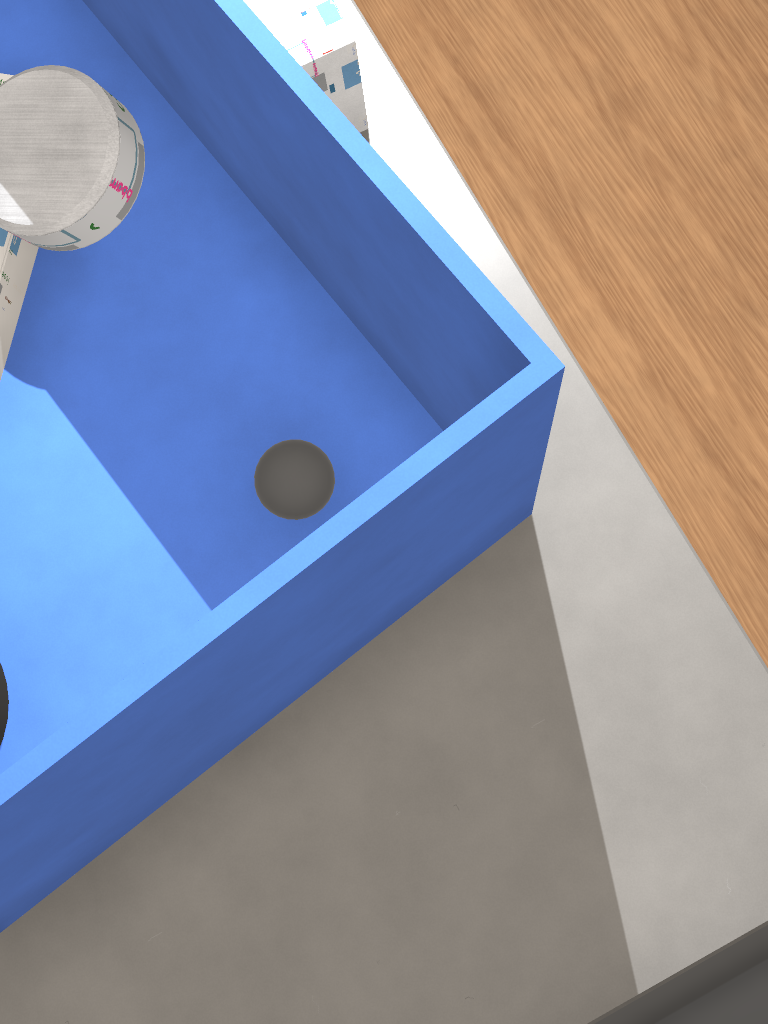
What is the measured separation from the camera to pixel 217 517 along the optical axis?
623mm

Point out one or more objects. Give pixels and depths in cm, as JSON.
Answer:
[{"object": "ball", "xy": [294, 479], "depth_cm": 58.4}]

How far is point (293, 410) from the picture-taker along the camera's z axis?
24.91 inches

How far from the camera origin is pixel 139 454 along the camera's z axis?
0.633m

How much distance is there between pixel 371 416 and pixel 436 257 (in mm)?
218

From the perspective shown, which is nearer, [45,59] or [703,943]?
[703,943]

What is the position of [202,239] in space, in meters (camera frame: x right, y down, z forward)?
(-0.098, -0.147, 0.658)

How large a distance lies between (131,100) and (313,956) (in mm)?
463

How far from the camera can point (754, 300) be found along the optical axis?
5.225 ft

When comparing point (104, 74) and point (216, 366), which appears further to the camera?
point (104, 74)

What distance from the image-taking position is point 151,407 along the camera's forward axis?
2.095ft

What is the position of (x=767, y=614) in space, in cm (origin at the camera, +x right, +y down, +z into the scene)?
(47.2, 12.6, 150.2)

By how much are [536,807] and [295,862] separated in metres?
0.118

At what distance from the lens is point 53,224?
1.926ft

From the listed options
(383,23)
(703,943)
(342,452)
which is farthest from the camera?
(383,23)

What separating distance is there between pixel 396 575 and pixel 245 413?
0.549 ft

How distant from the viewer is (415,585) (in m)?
0.560

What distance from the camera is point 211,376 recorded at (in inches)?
25.20
